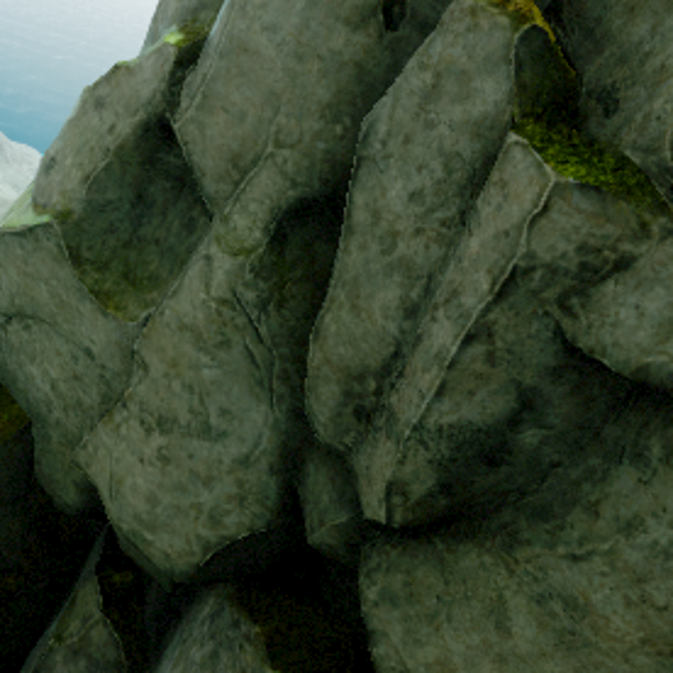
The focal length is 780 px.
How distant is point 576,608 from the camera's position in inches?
207

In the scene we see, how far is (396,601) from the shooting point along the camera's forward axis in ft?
19.9

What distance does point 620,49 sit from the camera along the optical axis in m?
4.58

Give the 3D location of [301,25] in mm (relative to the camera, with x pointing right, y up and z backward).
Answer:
(-272, 2275, -5579)

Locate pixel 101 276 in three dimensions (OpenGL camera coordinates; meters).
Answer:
(-2.22, 0.57, -7.14)

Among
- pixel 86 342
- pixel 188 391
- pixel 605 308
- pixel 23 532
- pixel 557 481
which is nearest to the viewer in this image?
pixel 605 308

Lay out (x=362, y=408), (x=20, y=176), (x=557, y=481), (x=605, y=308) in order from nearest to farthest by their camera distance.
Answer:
(x=605, y=308)
(x=557, y=481)
(x=362, y=408)
(x=20, y=176)

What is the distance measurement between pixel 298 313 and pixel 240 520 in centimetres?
205

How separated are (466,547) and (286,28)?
396 centimetres

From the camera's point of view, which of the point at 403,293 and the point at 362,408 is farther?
the point at 362,408

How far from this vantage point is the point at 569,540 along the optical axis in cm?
512

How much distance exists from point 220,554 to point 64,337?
2.68 m

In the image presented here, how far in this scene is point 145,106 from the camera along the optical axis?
21.2 feet

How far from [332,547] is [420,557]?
37.1 inches

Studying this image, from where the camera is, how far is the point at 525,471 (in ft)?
17.0

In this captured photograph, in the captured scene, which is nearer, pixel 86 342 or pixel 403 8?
pixel 403 8

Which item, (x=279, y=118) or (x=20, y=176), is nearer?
(x=279, y=118)

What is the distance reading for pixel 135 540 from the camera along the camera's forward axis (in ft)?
24.8

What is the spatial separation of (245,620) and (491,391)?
402 centimetres

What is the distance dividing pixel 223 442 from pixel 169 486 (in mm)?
765

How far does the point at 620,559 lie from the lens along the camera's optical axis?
16.2ft

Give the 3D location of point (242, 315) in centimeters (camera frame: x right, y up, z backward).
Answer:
(-79, 18, -634)

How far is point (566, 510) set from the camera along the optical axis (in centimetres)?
515
